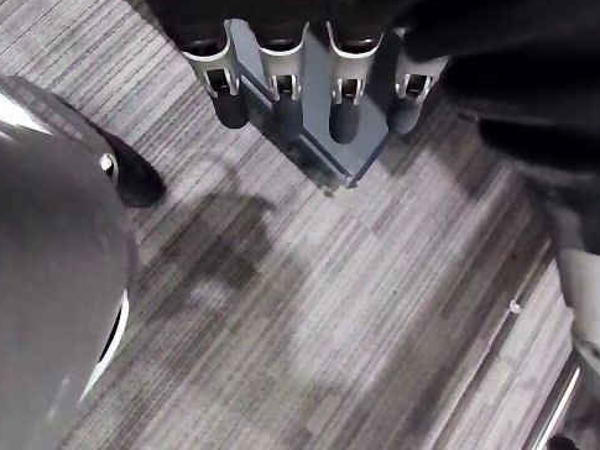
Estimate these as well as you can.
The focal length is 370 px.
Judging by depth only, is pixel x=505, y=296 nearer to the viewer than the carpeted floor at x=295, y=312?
no
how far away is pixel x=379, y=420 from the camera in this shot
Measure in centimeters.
65.6 centimeters
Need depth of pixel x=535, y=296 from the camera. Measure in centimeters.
75.6 centimeters
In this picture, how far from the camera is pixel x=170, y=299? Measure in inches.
22.0 inches
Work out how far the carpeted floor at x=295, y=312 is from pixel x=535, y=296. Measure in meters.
0.520 meters
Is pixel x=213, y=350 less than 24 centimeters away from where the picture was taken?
no
